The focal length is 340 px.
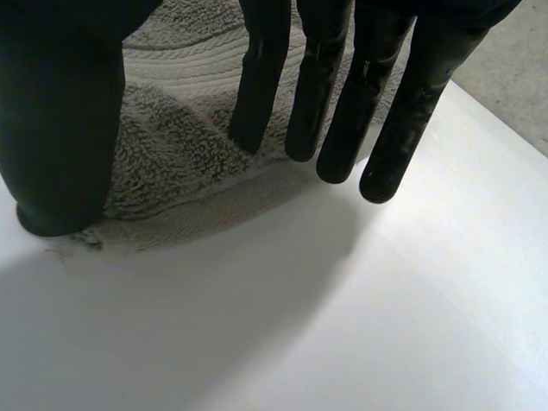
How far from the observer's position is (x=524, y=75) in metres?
0.537

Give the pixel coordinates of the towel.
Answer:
[187, 153]

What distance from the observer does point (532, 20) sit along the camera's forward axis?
51.0 cm

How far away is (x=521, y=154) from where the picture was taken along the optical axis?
0.497 m

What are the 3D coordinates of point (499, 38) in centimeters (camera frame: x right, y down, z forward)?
(35.9, -26.6, 53.8)

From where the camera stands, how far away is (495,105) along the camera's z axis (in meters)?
0.571

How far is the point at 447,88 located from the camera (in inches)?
21.40

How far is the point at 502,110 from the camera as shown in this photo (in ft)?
1.861

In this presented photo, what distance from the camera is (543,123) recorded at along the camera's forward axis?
1.784 ft

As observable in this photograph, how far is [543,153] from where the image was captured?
0.558 metres

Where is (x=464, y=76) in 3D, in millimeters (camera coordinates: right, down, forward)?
(328, -222, 581)
